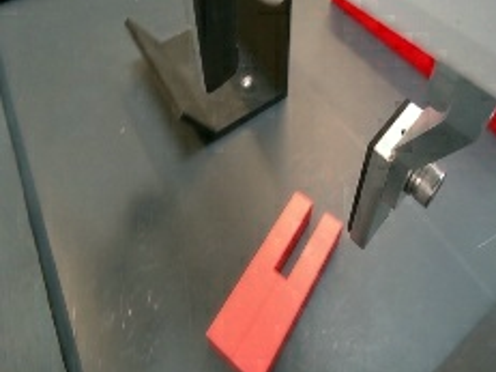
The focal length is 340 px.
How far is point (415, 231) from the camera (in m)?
0.25
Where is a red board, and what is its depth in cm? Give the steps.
Position in the image: (256, 319)
Edges: (245, 272), (302, 306)
Apparent size = sqrt((302 - 245)^2 + (306 - 272)^2) = 66 px
Actual size: about 4.0 cm
Distance from the camera = focal length * actual size / apparent size = 340 * 4.0 / 66 = 20.6 cm
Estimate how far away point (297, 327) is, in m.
0.22
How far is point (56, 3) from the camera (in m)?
0.39
